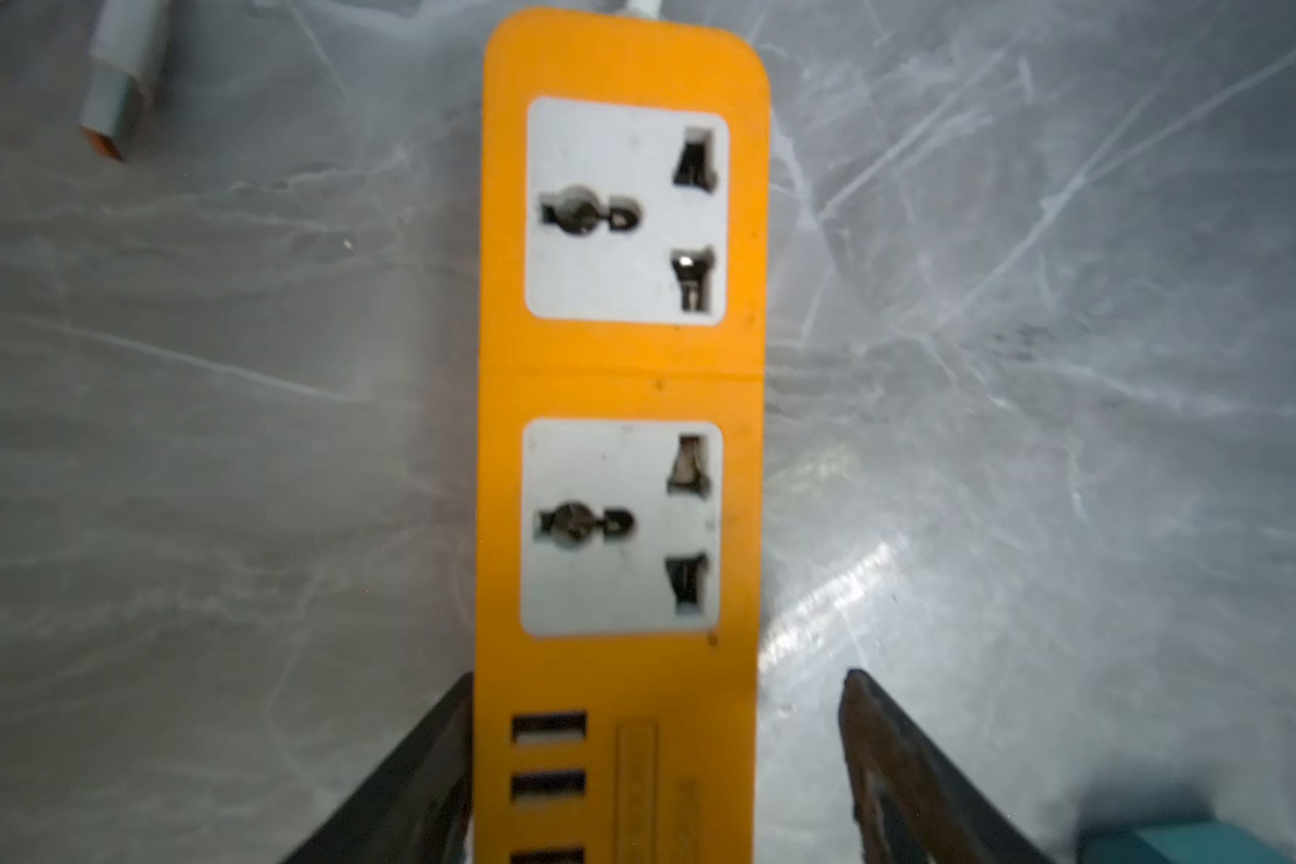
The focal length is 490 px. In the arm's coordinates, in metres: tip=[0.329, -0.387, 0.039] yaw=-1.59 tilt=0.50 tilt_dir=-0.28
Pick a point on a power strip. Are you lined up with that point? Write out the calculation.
Power strip: pixel (627, 108)
Spot straight below the gripper: (668, 696)
Gap right in the picture ≈ -0.009 m
Gap up in the picture ≈ 0.100 m
Picture right, in the arm's axes = (cos(yaw), sin(yaw)) = (cos(-1.59), sin(-1.59)) = (-0.019, -1.000)
Picture up, in the arm's axes = (-sin(yaw), cos(yaw)) = (1.000, -0.019)
Move = gap right × picture right + gap up × picture up = -0.009 × (-0.019, -1.000) + 0.100 × (1.000, -0.019) = (0.100, 0.007) m
New position = tip + move = (0.329, -0.387) + (0.100, 0.007) = (0.429, -0.380) m
Length of the move = √(0.100² + 0.007²) = 0.100 m
Lined up (within 0.02 m)? 0.100 ≥ 0.02, so no
